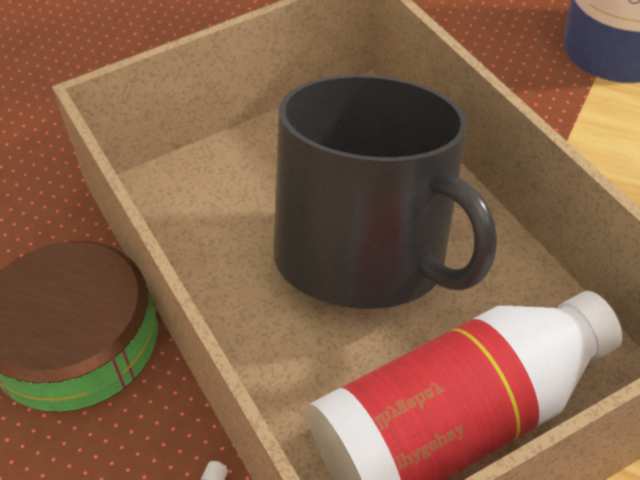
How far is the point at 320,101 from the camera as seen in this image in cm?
47.2

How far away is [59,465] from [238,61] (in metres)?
0.245

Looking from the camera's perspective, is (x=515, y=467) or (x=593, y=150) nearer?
(x=515, y=467)

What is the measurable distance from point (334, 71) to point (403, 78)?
0.047 meters

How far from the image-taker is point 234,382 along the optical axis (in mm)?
370

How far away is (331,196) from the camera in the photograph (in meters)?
0.418

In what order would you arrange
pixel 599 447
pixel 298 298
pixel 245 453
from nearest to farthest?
pixel 599 447 < pixel 245 453 < pixel 298 298

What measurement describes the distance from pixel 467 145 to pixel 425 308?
0.106 m

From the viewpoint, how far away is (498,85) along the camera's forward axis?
477 millimetres

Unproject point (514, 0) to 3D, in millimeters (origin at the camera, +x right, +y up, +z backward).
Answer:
(135, 166, -646)

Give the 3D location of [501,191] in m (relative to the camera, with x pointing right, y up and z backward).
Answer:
(0.100, 0.027, -0.515)

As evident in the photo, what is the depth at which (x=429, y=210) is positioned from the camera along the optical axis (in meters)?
0.428

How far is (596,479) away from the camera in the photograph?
40.7cm

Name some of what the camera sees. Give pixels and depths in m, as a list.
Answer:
- mug (373, 203): 0.415 m

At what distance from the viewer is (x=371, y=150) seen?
49.7 cm

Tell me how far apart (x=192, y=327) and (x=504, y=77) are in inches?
11.83

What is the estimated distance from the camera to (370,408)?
0.379m

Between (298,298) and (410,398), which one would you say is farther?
(298,298)
